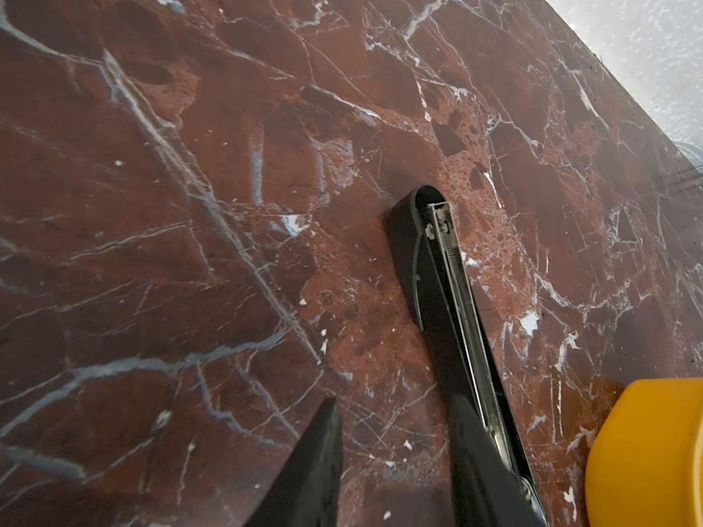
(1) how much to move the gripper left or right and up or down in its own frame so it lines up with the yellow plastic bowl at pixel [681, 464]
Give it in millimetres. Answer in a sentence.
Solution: Aligning the claw with the yellow plastic bowl at pixel [681, 464] in the gripper frame takes 157 mm to the right and 106 mm down.
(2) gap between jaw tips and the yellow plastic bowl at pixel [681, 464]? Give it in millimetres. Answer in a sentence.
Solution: Distance from the claw tips to the yellow plastic bowl is estimated at 195 mm.
